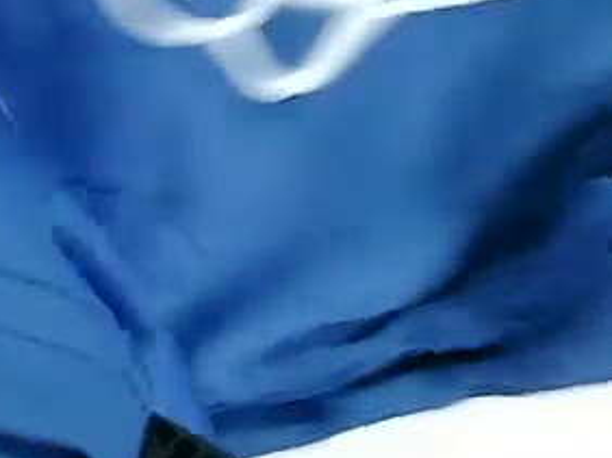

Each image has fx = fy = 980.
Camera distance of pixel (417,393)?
21 centimetres

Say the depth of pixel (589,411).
23 centimetres

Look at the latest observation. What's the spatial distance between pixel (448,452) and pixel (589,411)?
3 centimetres

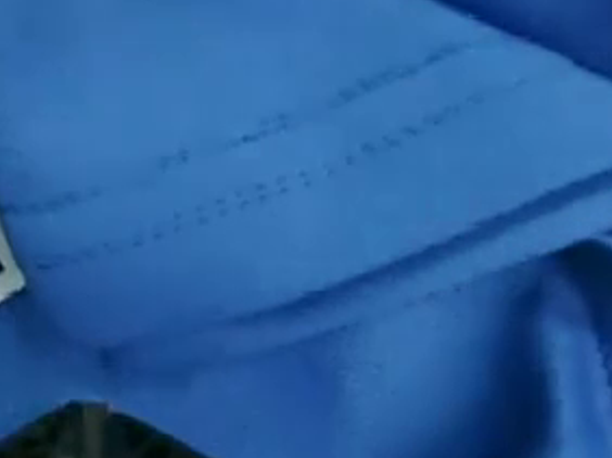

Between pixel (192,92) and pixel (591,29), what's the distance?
5 centimetres

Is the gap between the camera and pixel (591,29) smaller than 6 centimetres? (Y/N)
N

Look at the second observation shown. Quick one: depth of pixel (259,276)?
12 centimetres

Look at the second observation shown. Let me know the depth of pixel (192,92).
12 centimetres

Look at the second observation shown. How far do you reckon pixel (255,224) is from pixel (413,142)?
2 centimetres

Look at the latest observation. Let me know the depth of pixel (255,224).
12 centimetres

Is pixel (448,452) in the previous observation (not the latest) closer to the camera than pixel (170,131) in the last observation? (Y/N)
N

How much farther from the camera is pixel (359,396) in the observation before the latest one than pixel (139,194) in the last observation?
9 centimetres

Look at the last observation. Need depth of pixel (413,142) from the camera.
12 centimetres

